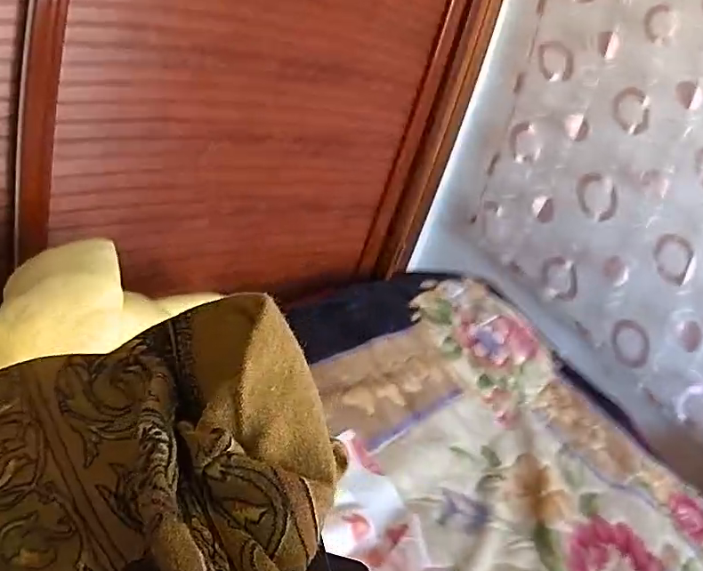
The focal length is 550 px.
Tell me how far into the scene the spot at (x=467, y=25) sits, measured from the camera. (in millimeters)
927 mm from the camera.
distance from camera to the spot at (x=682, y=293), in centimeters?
Maybe 139 cm.
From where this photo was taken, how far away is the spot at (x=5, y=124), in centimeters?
It's 55 cm away.
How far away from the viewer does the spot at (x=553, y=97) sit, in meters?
Approximately 1.60 m.
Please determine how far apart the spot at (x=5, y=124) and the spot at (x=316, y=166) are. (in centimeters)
approx 49 cm
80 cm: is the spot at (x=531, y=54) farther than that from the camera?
Yes.
